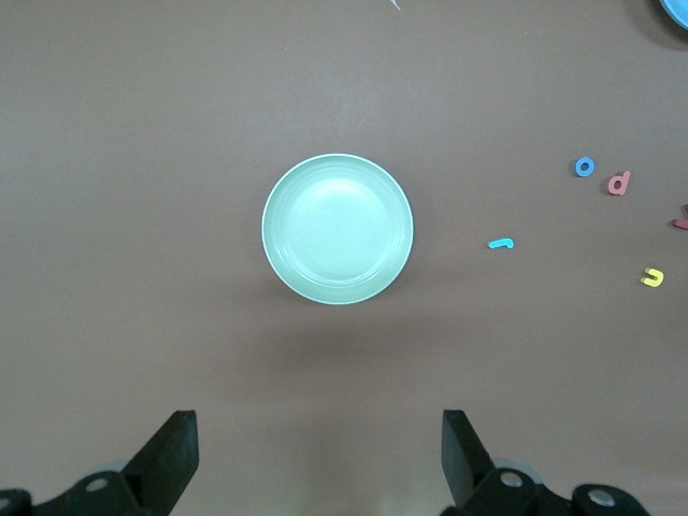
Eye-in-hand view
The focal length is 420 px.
Measured from the camera, the green plate @ (338,219) is 559mm away.
In the gripper's camera frame, the direction toward the green plate @ (338,219) is up.
